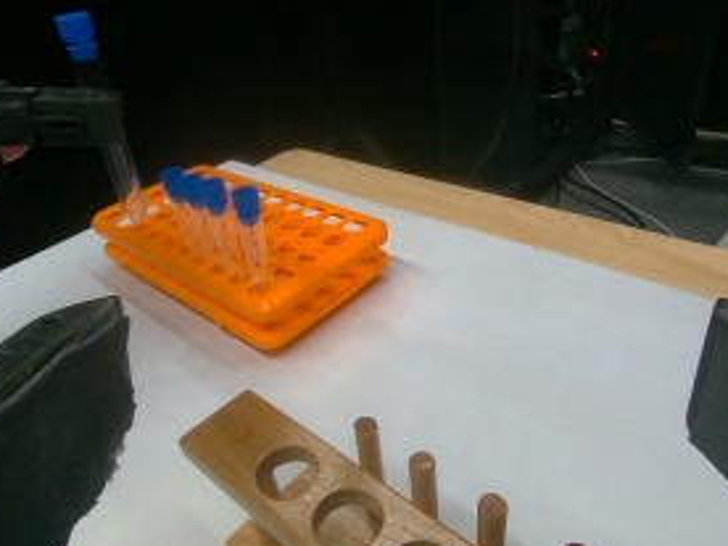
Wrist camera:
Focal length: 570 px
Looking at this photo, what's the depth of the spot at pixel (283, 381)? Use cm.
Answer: ~36.0 cm
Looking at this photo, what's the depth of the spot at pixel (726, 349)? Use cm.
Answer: ~7.9 cm
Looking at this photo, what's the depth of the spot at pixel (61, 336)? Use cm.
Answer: ~7.3 cm
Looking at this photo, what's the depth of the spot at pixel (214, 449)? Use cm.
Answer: ~20.9 cm
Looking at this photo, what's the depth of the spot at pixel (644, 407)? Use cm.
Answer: ~30.7 cm
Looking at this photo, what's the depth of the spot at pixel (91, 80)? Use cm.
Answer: ~29.1 cm
